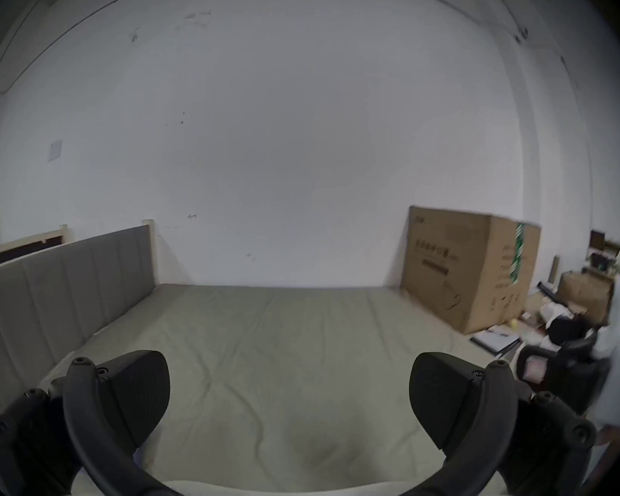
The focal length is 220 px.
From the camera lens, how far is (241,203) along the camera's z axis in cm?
107.6

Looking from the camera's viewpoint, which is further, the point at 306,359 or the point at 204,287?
the point at 204,287

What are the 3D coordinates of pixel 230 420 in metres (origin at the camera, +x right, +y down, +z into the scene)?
(-0.166, 0.383, 0.355)

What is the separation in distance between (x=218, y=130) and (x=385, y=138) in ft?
3.054

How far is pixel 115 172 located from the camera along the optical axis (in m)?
0.894

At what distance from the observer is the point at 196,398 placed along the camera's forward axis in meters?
0.392

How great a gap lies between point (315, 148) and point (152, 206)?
964 mm

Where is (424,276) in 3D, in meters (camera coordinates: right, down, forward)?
(0.619, 0.153, 1.063)

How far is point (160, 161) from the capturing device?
0.948 m

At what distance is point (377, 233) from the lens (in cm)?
122.3

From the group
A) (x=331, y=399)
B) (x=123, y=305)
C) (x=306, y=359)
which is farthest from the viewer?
(x=123, y=305)

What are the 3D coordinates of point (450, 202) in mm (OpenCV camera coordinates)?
(951, -305, 1257)

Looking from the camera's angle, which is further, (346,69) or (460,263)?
(346,69)

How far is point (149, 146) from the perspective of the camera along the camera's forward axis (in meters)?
0.915

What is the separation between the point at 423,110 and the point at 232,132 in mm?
1177

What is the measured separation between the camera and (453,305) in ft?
2.689

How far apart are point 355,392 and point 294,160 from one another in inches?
40.98

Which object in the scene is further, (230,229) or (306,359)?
(230,229)

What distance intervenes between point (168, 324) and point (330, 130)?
3.961 ft

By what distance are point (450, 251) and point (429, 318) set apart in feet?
1.048

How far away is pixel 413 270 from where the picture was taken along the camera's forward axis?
3.872 feet

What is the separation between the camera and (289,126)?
1.028 metres

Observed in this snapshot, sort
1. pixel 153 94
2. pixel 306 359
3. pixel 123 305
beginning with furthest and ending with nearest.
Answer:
pixel 153 94 > pixel 123 305 > pixel 306 359
